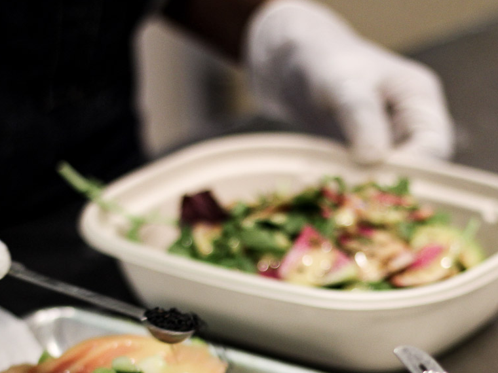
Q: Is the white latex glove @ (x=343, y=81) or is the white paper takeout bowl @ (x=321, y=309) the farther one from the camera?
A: The white latex glove.
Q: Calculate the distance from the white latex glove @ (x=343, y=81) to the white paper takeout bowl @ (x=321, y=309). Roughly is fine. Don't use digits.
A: Twenty-four centimetres.
